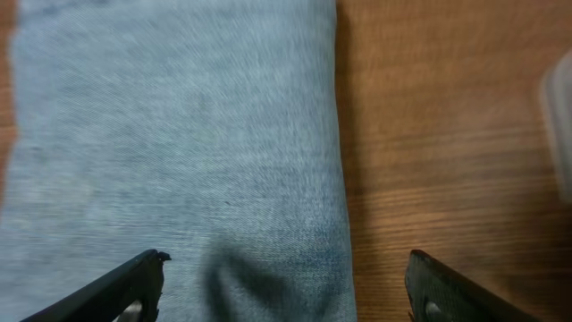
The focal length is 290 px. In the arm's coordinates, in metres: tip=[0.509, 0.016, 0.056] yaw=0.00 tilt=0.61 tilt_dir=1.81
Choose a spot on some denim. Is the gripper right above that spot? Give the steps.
Denim: pixel (175, 156)
Spot straight below the gripper: (294, 252)
Gap right in the picture ≈ -0.055 m
Gap up in the picture ≈ 0.040 m
Picture right, in the arm's axes = (cos(yaw), sin(yaw)) = (cos(0.00), sin(0.00)) = (1.000, 0.000)
Picture up, in the arm's axes = (-sin(yaw), cos(yaw)) = (0.000, 1.000)
Move = gap right × picture right + gap up × picture up = -0.055 × (1.000, 0.000) + 0.040 × (0.000, 1.000) = (-0.055, 0.040) m
Goal = tip + move = (0.509, 0.016) + (-0.055, 0.040) = (0.454, 0.056) m
Length of the move = √((-0.055)² + 0.040²) = 0.068 m
Lined up (within 0.02 m)? 0.068 ≥ 0.02, so no
